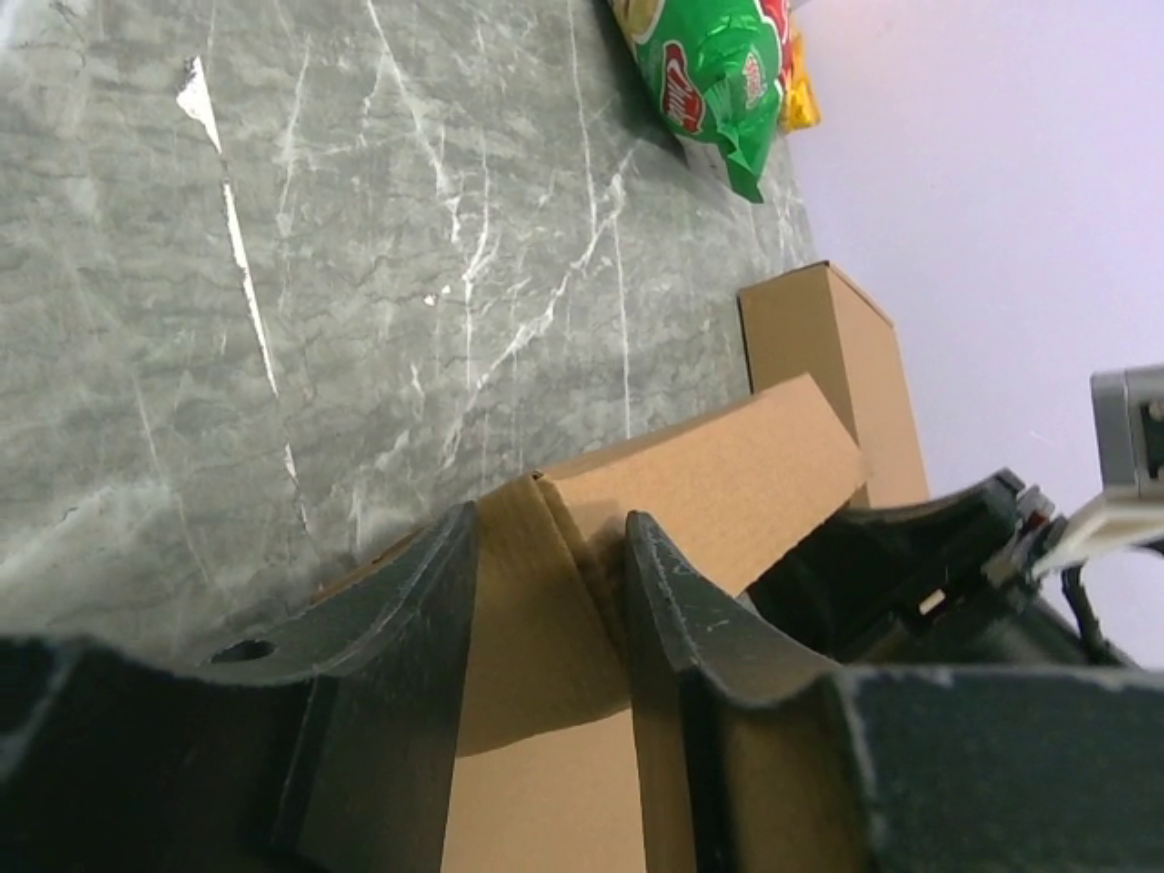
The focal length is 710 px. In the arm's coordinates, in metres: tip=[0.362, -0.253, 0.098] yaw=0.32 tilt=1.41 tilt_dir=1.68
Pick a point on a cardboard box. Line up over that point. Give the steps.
Cardboard box: at (810, 322)
Where the gripper would land: (551, 525)
Offset right in the picture ≈ 0.286 m
Offset up in the picture ≈ 0.217 m
Picture right, in the arm's axes = (cos(yaw), sin(yaw)) = (cos(0.32), sin(0.32)) = (0.949, 0.315)
Picture up, in the arm's axes = (-sin(yaw), cos(yaw)) = (-0.315, 0.949)
Move = offset right · picture right + offset up · picture up = 0.286 · (0.949, 0.315) + 0.217 · (-0.315, 0.949) = (0.203, 0.296) m
Goal = tip + move = (0.362, -0.253) + (0.203, 0.296) = (0.565, 0.043) m
Distance to move = √(0.203² + 0.296²) = 0.359 m
Already lined up (within 0.02 m)? 0.359 ≥ 0.02, so no
